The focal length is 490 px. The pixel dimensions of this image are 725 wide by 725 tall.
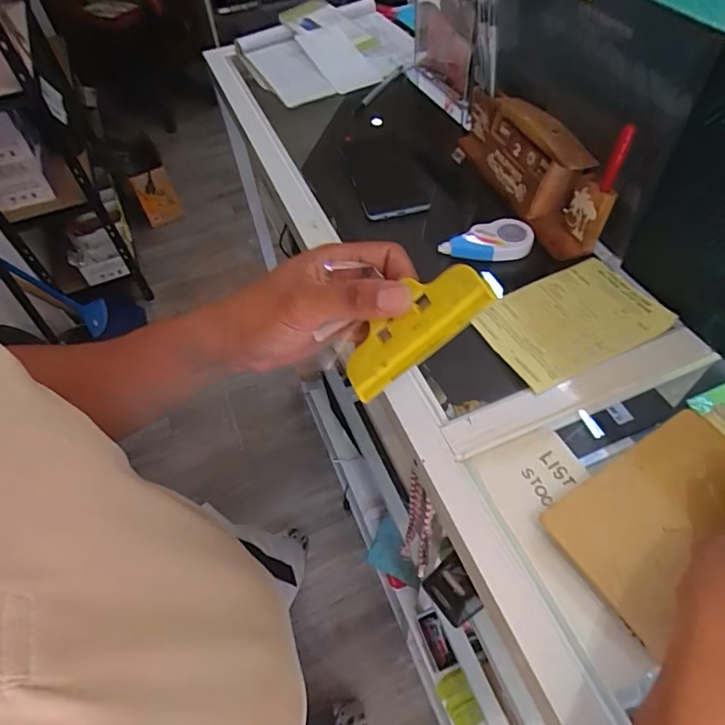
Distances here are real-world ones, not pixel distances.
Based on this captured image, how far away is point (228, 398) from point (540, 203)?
4.387ft

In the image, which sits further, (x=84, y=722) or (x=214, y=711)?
(x=214, y=711)

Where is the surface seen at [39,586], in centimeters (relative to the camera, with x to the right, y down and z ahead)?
(-11.9, 8.3, 17.9)

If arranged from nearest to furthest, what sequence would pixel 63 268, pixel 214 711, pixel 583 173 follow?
pixel 214 711, pixel 583 173, pixel 63 268

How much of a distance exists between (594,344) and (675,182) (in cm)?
13.8

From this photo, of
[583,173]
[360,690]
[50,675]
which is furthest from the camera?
[360,690]

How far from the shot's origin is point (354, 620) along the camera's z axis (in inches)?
48.32

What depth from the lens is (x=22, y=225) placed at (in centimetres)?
142.0

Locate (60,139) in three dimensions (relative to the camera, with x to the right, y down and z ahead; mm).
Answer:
(-882, -651, 1416)

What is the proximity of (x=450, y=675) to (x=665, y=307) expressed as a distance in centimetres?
78.8

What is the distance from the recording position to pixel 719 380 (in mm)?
517

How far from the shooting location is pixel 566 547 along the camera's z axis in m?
0.32

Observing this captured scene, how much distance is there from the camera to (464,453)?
0.37 m

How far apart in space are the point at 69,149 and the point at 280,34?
1033 millimetres

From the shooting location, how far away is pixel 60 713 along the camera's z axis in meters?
0.16

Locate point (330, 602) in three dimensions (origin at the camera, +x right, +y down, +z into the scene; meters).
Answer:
(-0.083, 0.625, 1.261)

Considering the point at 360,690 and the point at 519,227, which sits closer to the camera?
the point at 519,227

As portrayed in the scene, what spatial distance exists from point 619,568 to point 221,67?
0.81m

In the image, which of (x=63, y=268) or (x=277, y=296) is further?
(x=63, y=268)

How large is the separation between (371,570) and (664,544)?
108.0 cm

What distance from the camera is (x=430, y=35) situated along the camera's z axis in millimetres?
711

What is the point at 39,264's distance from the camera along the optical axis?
1.49 meters

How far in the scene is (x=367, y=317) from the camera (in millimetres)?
281
